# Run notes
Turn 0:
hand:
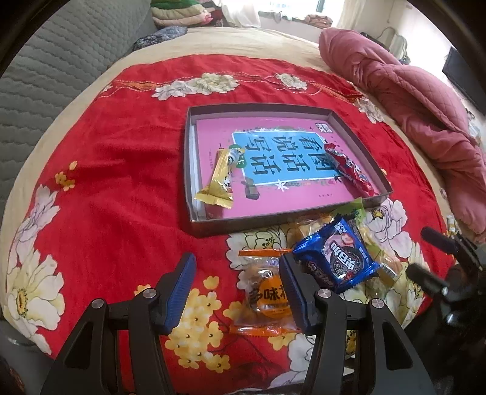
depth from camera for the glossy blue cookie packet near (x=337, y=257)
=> 0.151m
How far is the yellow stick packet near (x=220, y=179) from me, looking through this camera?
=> 0.195m
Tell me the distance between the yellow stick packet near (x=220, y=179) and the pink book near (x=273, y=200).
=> 0.076m
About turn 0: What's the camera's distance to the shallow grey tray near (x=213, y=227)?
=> 0.186m
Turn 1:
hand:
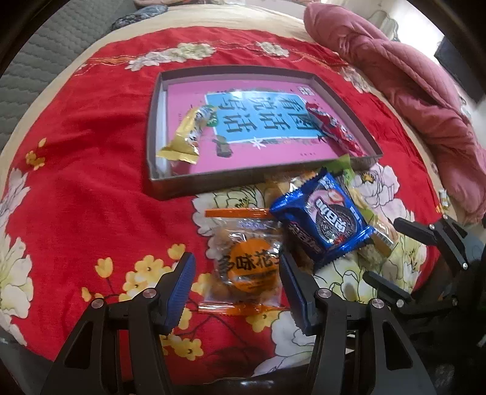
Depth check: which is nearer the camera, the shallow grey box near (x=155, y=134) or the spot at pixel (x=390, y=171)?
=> the shallow grey box near (x=155, y=134)
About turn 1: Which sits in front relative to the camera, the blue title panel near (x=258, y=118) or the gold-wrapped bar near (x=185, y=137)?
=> the gold-wrapped bar
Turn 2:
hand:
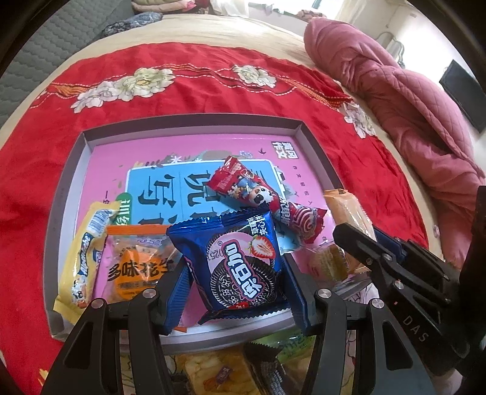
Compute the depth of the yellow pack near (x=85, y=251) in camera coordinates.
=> 0.106m
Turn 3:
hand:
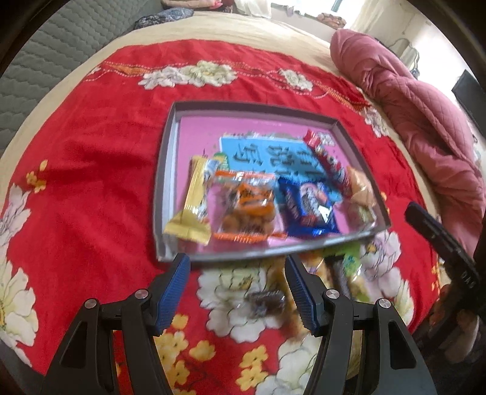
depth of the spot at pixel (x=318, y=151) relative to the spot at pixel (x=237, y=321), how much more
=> 0.064m
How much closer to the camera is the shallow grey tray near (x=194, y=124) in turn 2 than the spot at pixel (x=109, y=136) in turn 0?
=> 0.047m
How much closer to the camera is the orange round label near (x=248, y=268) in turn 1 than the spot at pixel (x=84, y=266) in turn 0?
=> 0.029m
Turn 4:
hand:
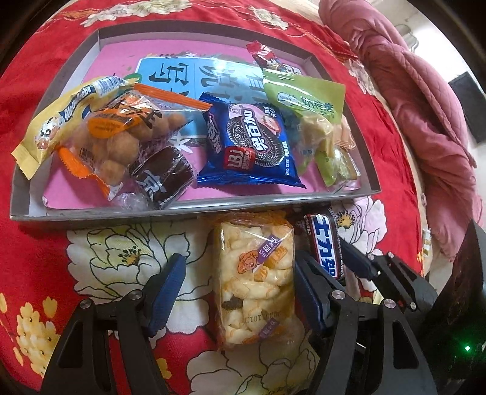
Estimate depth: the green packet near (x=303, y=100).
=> 0.130m
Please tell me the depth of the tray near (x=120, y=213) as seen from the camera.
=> 0.075m
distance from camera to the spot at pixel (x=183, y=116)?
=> 0.100m
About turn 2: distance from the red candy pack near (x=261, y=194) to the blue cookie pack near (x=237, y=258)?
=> 0.081m
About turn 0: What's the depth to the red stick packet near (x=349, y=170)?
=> 0.249m
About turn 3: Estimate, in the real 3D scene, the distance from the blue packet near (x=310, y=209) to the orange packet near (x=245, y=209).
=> 0.075m
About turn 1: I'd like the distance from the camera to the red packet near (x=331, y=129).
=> 0.228m
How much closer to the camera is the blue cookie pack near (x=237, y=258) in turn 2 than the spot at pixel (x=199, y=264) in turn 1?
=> 0.050m
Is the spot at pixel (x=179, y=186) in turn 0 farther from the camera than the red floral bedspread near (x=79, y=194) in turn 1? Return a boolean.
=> true
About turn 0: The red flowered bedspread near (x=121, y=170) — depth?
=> 0.237m
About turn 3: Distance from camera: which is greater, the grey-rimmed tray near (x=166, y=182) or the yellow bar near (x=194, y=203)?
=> the grey-rimmed tray
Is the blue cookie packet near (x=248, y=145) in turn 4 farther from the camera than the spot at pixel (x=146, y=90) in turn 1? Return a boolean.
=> false
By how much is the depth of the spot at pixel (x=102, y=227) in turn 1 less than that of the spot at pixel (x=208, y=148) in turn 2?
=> 0.073m
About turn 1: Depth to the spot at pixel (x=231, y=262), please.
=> 0.131m
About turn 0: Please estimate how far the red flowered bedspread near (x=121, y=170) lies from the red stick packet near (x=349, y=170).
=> 0.346m
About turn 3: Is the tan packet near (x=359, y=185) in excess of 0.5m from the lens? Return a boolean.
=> false
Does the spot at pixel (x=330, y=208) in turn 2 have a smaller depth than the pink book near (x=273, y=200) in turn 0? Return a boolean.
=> true
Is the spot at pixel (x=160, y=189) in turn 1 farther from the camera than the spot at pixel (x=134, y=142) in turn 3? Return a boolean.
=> false
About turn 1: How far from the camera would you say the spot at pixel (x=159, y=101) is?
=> 0.218m
